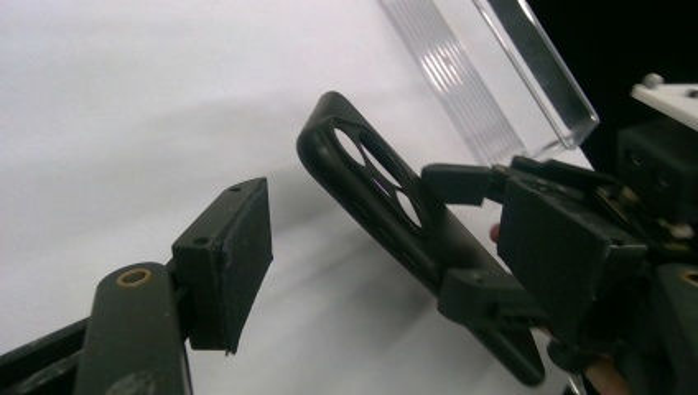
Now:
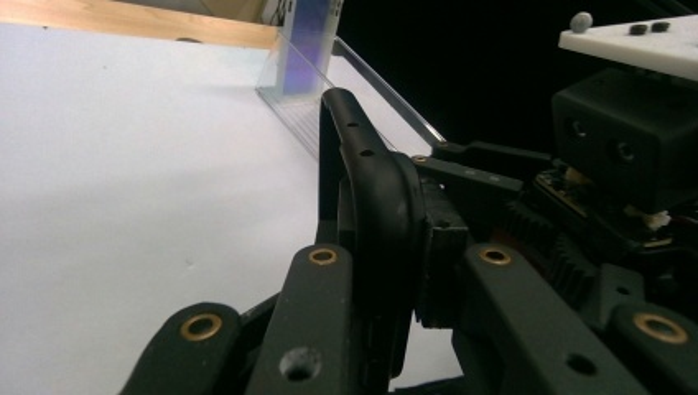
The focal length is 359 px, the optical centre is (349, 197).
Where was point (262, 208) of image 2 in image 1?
[366, 108]
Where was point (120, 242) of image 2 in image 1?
[243, 131]
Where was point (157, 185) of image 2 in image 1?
[269, 70]
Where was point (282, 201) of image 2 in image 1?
[384, 103]
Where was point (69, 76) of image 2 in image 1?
out of view
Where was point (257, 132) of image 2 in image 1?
[359, 17]
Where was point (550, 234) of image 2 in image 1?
moved
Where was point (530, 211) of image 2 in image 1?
moved
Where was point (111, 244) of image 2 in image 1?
[235, 131]
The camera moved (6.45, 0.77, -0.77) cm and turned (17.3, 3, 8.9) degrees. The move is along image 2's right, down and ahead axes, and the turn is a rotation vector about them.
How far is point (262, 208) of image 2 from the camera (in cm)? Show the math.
Match in image 1: (366, 108)
Lens distortion: small
With the camera's turn undone = (366, 108) rotated by (-17.3, -3, -8.9) degrees = (342, 218)
Disparity in x = 342 - 262 = 80 px
Pixels from centre = 342 - 349 = -7 px
Depth = (focal length * move right - pixels from centre * move ahead) / disparity = (359 * 6.45 - (-7) * (-0.77)) / 80 = (2315.55 - 5.39) / 80 = 2310.16 / 80 = 28.9 cm
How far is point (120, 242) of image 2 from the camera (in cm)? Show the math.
Match in image 1: (243, 131)
Lens distortion: small
With the camera's turn undone = (243, 131) rotated by (-17.3, -3, -8.9) degrees = (222, 259)
Disparity in x = 222 - 120 = 102 px
Pixels from centre = 222 - 349 = -127 px
Depth = (focal length * move right - pixels from centre * move ahead) / disparity = (359 * 6.45 - (-127) * (-0.77)) / 102 = (2315.55 - 97.79) / 102 = 2217.76 / 102 = 21.7 cm
